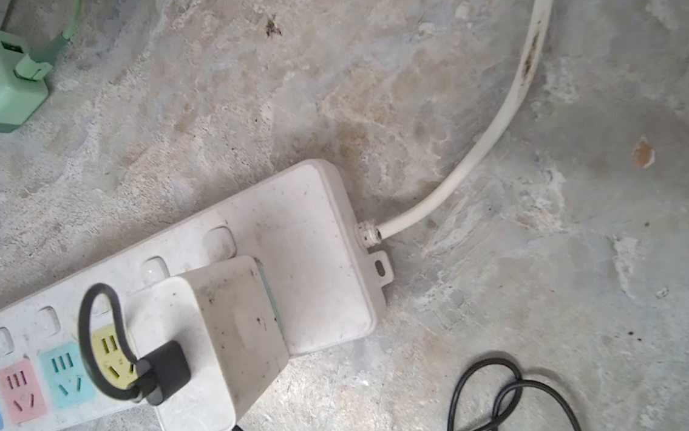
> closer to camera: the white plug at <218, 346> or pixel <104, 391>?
pixel <104, 391>
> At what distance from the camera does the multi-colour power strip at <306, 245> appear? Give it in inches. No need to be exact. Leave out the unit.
7
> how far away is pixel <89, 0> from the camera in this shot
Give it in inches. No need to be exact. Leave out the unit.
10
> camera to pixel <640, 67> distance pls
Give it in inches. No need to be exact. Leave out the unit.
7
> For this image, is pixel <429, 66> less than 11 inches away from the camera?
Yes.
